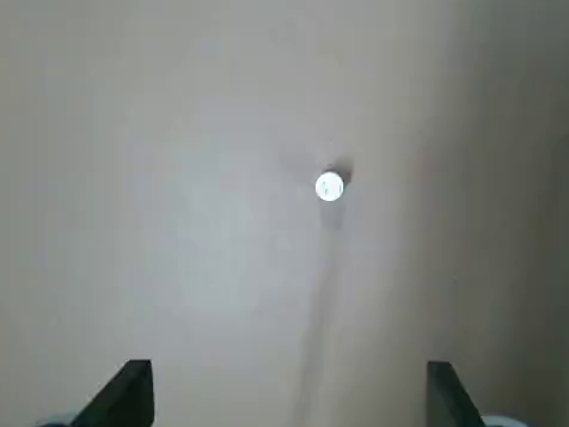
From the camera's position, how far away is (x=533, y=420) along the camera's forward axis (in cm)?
61.9

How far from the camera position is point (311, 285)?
2.056ft

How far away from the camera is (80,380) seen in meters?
0.691

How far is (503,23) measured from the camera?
1.792ft

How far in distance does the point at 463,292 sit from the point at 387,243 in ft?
0.399

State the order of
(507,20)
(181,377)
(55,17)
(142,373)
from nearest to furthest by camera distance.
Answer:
(142,373) < (507,20) < (55,17) < (181,377)

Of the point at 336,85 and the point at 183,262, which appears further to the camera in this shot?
the point at 183,262

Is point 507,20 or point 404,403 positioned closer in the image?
point 507,20

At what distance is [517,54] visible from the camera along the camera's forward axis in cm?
55.0

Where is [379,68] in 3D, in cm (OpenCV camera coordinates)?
(11.9, -18.1, 57.3)

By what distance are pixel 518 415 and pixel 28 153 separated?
2.499 feet

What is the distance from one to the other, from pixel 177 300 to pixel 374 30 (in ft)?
1.448

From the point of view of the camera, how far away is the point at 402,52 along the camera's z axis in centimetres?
56.6

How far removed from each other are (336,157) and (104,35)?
33.4 centimetres

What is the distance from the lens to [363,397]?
64.3 centimetres

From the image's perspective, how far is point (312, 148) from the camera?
1.962 feet

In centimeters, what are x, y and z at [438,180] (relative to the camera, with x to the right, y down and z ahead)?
(19.8, -4.3, 58.5)

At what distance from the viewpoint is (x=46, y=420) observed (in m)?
0.708

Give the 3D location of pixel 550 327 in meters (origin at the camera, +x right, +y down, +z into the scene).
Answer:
(0.358, 0.153, 0.596)

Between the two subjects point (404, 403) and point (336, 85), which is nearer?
point (336, 85)

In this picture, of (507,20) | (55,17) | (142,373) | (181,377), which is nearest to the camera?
(142,373)

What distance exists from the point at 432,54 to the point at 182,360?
0.532 m

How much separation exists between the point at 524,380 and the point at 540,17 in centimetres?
47.5
